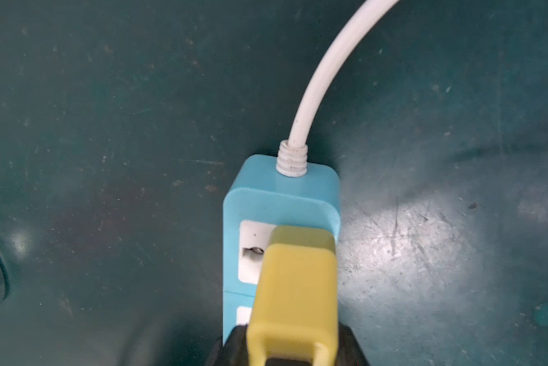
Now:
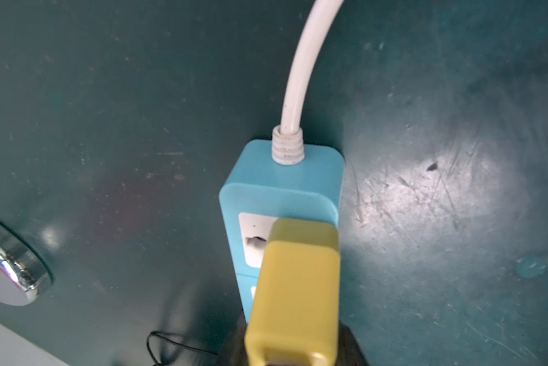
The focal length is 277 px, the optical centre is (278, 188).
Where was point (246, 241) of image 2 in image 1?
moved
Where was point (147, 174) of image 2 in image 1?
[174, 181]
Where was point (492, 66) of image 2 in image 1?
[540, 122]
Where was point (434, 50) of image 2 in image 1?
[493, 101]
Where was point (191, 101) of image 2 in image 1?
[249, 112]
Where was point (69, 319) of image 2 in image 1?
[8, 347]
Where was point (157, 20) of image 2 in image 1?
[238, 31]
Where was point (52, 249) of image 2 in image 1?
[21, 255]
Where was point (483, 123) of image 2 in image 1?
[524, 171]
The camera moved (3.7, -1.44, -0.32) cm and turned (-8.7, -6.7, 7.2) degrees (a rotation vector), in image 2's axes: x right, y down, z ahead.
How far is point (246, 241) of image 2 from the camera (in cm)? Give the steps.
Same point in image 1: it moved, so can't triangulate
Estimated depth: about 11.0 cm
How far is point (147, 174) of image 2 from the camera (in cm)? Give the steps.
Same point in image 1: (174, 181)
Lens distortion: small
Corrected for the turn = (174, 181) rotated by (8.7, 6.7, -7.2) degrees = (206, 150)
Disparity in x = 206 - 147 = 59 px
Pixels from centre = 206 - 278 = -72 px
Depth = (focal length * move right - pixels from centre * move ahead) / disparity = (277 * 3.7 - (-72) * (-0.32)) / 59 = (1024.9 - 23.04) / 59 = 1001.86 / 59 = 17.0 cm
